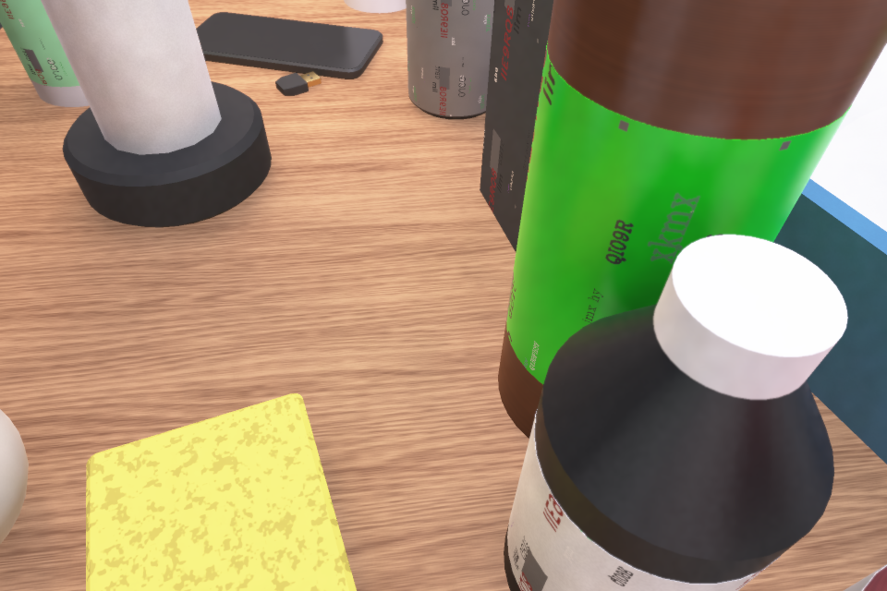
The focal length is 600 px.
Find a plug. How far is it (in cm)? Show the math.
Position in the image: (297, 83)
Endpoints: (278, 89), (319, 76)
Size in the image = √((319 - 278)² + (89 - 76)²) = 43 px
True size ≈ 3.2 cm
Distance from the camera = focal length × true size / size in the image = 600 × 3.2 / 43 = 44.7 cm
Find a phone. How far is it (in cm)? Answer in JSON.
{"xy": [288, 44], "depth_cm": 46.5}
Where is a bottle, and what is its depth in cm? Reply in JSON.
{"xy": [682, 431], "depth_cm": 11.5}
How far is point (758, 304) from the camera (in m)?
0.106
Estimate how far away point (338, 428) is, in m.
0.248
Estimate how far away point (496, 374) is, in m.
0.268
